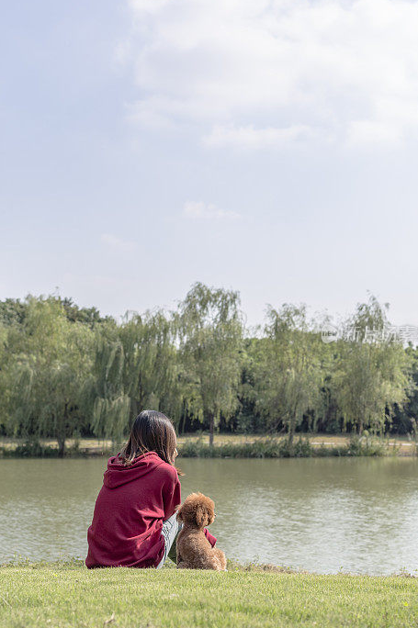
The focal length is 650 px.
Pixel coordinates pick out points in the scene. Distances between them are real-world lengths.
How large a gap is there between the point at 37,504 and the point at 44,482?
13.8ft

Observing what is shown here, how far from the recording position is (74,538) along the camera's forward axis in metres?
10.6

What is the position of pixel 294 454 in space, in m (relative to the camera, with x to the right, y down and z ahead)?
(3.81, 6.30, 28.90)

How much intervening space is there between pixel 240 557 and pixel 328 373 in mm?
22959

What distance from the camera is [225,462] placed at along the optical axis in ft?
84.9

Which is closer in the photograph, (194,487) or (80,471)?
(194,487)

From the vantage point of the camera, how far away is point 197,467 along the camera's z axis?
76.5ft

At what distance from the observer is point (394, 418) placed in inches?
1587

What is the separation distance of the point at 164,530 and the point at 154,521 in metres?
0.18

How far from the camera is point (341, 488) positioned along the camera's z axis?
1815 cm

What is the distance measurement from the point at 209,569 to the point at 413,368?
39.5 metres

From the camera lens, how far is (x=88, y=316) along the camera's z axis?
4875 cm

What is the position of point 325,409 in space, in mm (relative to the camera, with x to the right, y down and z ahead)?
(5940, 4898, 33015)

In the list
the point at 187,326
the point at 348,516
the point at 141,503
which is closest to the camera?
the point at 141,503

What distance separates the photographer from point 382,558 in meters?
9.55

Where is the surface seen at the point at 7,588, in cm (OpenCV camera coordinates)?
(-126, 172, 406)

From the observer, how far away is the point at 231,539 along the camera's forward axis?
35.5ft

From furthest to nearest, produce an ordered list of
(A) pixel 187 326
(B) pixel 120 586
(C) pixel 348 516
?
(A) pixel 187 326 > (C) pixel 348 516 > (B) pixel 120 586

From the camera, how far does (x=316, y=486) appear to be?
18649mm

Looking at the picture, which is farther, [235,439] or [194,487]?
[235,439]

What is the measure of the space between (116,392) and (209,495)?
10586 millimetres

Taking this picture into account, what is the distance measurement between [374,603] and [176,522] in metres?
2.13
